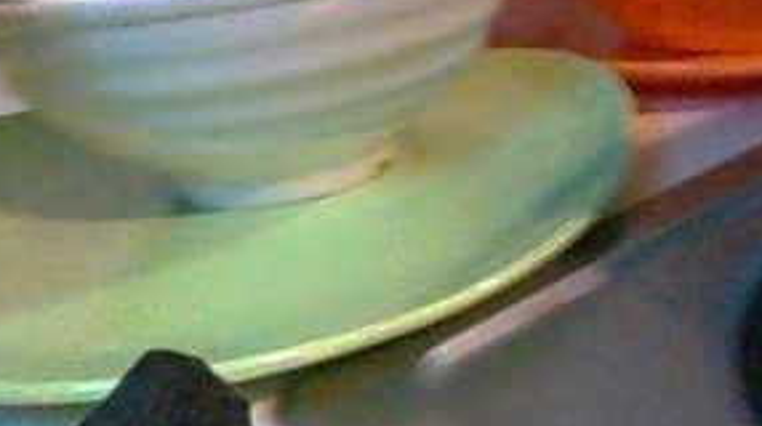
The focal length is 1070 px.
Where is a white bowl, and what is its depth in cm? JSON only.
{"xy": [251, 54], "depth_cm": 22.9}
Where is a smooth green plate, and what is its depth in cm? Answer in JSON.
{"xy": [3, 264], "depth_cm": 26.8}
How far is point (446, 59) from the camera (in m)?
0.261
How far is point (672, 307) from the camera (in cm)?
22.0
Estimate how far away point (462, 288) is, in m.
0.209
